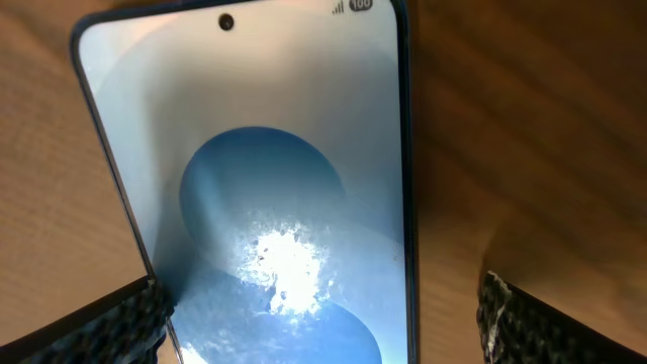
Looking through the gripper camera, what's the vertical distance between the gripper's aim line and the phone at <246, 91> in cm? Answer in JSON. Count down as positive.
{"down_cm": -5.7}
can u tell if the phone at <246, 91> is left or right of gripper
Answer in JSON.
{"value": "left"}
How far ahead, along the approach direction, is the phone at <246, 91> from the gripper fingers in cm? Answer in JSON.
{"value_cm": 0.9}
